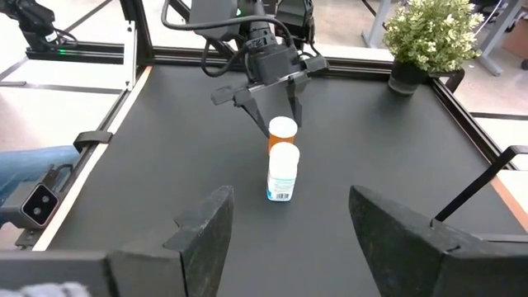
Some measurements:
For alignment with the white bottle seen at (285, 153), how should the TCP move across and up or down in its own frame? right: 1.5cm, then down: 7.6cm
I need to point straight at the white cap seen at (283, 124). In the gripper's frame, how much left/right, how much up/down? right: 1.8cm, then down: 5.9cm
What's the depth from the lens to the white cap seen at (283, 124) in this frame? approx. 43.3cm
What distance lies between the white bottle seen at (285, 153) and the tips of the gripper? approx. 25.3cm
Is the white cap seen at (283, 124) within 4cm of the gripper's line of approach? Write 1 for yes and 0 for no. 0
